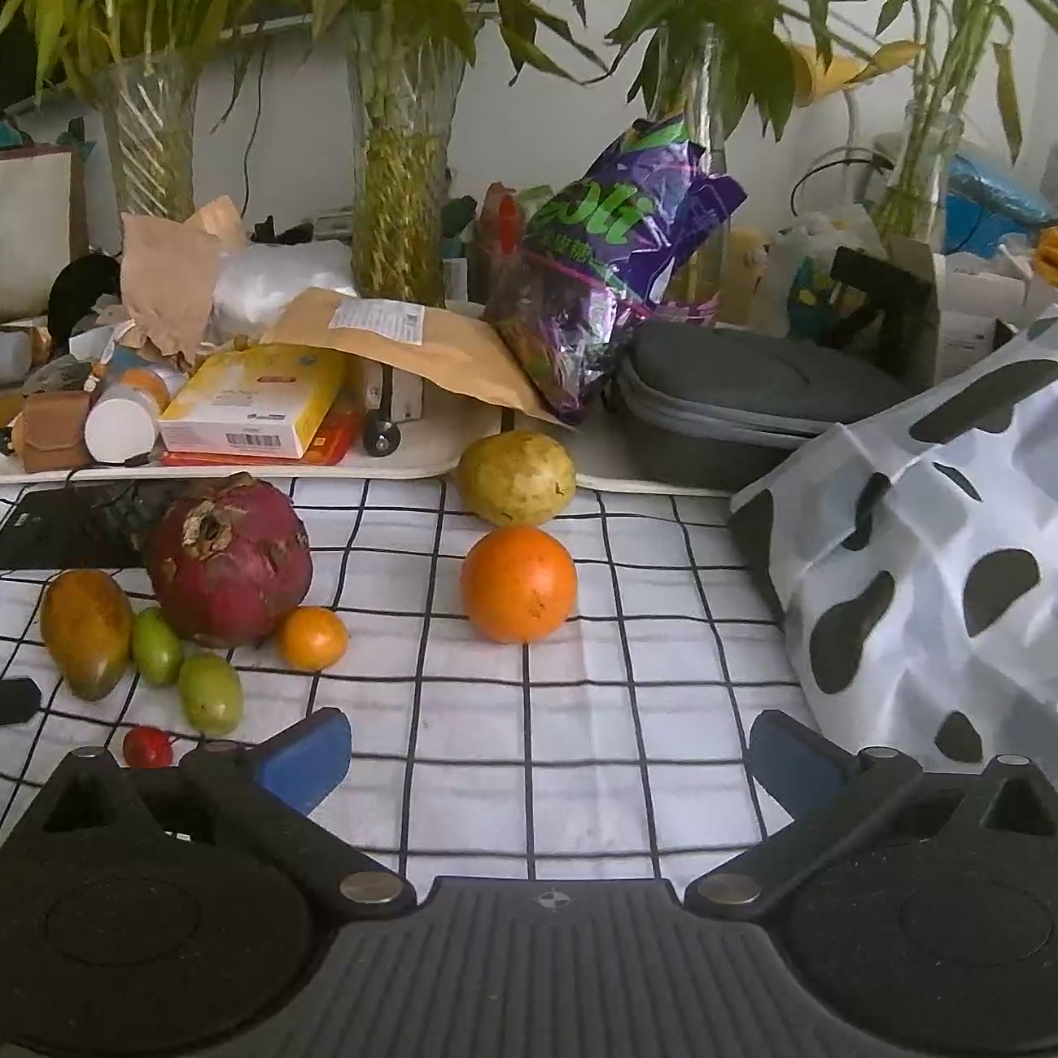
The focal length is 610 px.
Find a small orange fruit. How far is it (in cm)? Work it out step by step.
Location: (313, 637)
Opposite edges: (312, 607), (312, 671)
Span in the image = 671 - 607 = 64 px
Physical span ≈ 2.8 cm
Distance from the camera = focal length × physical span / span in the image = 610 × 2.8 / 64 = 26.7 cm
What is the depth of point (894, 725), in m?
0.23
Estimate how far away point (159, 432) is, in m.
0.34
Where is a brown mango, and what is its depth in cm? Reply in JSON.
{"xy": [87, 618], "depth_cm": 21.7}
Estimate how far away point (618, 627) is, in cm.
29.2
